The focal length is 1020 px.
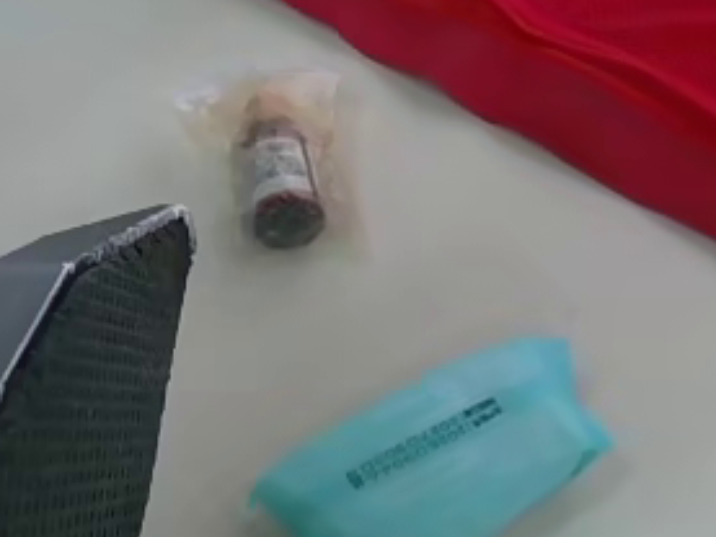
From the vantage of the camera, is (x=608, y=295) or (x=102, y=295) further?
(x=608, y=295)

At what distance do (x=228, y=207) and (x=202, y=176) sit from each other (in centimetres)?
1.8

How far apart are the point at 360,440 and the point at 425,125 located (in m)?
0.16

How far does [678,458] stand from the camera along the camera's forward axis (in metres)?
0.31

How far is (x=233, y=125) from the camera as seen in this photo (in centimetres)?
39.4

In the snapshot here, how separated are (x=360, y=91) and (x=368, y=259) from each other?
86 millimetres

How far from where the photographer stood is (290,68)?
1.370ft

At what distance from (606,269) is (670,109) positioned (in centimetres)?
7.7

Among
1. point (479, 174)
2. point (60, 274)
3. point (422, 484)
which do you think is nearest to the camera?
point (60, 274)

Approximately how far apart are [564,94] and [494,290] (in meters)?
0.10

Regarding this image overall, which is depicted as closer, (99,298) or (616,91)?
(99,298)

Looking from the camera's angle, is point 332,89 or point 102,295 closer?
point 102,295

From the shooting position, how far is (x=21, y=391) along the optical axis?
0.222ft

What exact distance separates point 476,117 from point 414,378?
12.4 centimetres

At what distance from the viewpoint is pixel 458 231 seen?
368mm

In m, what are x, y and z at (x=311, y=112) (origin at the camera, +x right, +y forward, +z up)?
(-0.017, 0.383, 0.061)

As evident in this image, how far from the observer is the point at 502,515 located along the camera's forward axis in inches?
11.53

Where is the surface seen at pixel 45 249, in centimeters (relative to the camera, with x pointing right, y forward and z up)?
(-2.5, 8.3, 0.2)

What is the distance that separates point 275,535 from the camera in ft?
0.98

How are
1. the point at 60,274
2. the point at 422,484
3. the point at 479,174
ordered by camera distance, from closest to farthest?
the point at 60,274, the point at 422,484, the point at 479,174

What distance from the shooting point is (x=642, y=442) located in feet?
1.03

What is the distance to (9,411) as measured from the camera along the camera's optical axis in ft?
0.22

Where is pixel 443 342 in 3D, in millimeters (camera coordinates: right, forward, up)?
(29, 339, -24)
